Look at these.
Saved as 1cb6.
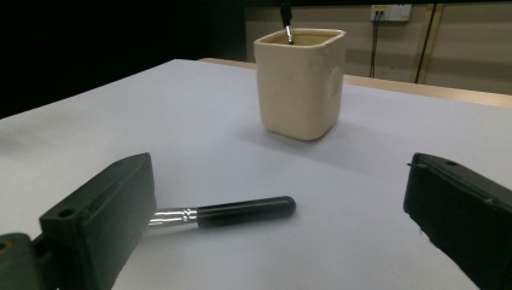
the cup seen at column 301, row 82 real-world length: 13.4 centimetres
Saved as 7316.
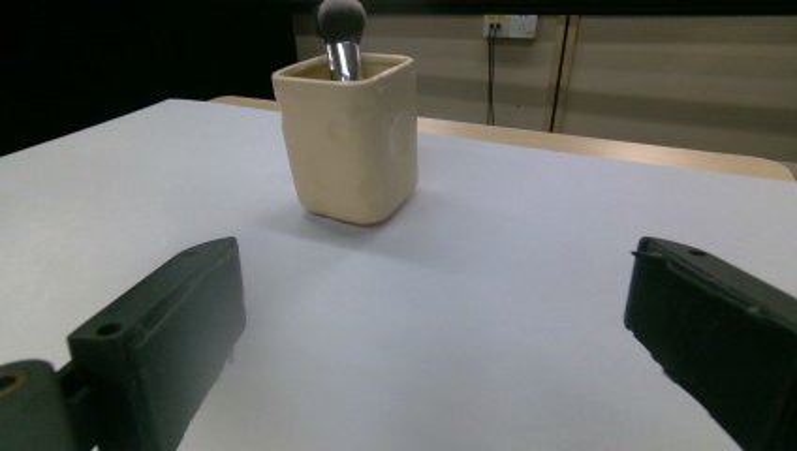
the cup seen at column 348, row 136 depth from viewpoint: 26.3 centimetres
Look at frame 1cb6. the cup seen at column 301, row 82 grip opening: 9.3 centimetres
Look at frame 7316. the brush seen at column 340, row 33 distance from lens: 30.2 centimetres
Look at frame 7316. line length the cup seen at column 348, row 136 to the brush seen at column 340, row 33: 9.5 centimetres
